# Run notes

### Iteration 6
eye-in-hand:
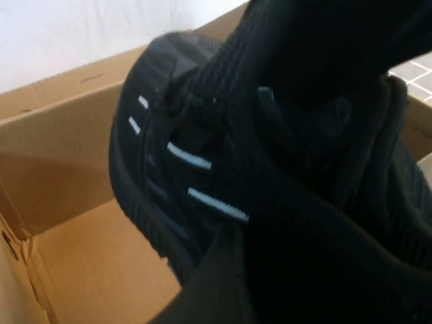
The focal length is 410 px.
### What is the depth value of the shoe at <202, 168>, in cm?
12.7 cm


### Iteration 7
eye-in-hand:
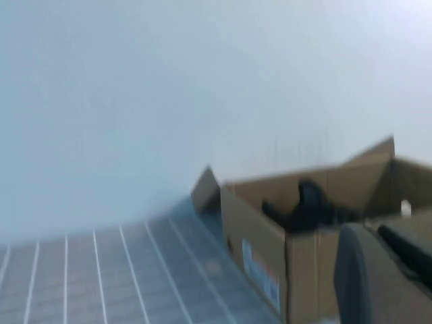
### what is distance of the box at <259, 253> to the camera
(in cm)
50.5 cm


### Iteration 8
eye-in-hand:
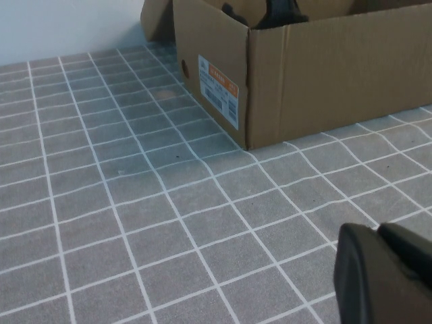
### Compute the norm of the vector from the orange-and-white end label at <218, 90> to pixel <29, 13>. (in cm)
35.7 cm

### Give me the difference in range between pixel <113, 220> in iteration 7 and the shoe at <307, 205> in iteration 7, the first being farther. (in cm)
16.8 cm

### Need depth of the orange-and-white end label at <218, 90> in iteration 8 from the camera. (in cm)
45.5 cm

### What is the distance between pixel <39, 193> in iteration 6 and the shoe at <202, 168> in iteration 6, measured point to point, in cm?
27.9 cm

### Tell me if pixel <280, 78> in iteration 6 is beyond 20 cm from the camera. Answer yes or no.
no

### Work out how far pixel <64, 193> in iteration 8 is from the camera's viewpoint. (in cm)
38.0 cm

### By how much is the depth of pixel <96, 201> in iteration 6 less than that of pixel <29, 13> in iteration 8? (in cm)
21.7 cm

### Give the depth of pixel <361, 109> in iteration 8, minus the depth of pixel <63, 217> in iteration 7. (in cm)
-25.8 cm

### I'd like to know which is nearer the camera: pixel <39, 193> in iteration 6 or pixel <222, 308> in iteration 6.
pixel <222, 308> in iteration 6

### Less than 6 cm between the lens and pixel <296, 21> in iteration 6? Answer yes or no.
no

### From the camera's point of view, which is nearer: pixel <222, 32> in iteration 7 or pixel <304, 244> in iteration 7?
pixel <304, 244> in iteration 7

